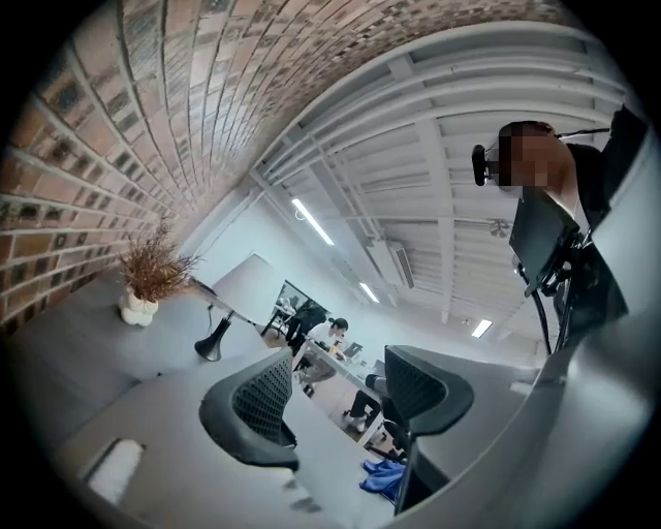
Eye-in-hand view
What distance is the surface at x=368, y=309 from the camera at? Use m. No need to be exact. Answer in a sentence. The depth of the surface at x=368, y=309 is 4.8 m.
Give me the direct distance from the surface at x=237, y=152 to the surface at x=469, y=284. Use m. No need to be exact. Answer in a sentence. A straight line from the surface at x=237, y=152 to the surface at x=469, y=284 would be 4.0 m long.
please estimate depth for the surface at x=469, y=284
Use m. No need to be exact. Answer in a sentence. The camera depth at the surface at x=469, y=284 is 2.5 m.
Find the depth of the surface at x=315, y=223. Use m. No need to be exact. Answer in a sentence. Looking through the camera, the surface at x=315, y=223 is about 2.8 m away.
